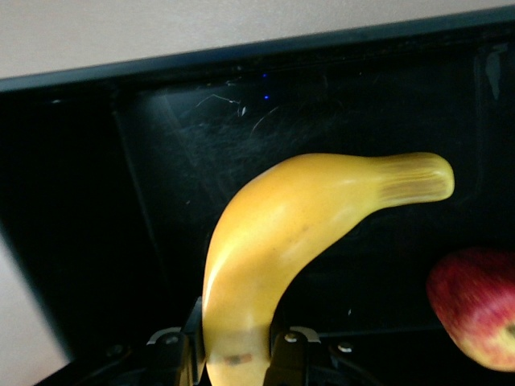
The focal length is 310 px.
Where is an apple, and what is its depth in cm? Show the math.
Pixel: (475, 314)
Endpoints: (470, 248), (470, 357)
Span in pixels = 357 − 248 = 109 px
True span ≈ 6.9 cm
Distance from the camera = focal length × true span ÷ span in pixels = 310 × 6.9 ÷ 109 = 19.6 cm
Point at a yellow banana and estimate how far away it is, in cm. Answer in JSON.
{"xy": [306, 218], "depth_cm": 10.8}
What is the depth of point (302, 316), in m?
0.266
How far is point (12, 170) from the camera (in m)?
0.126
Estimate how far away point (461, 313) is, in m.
0.191
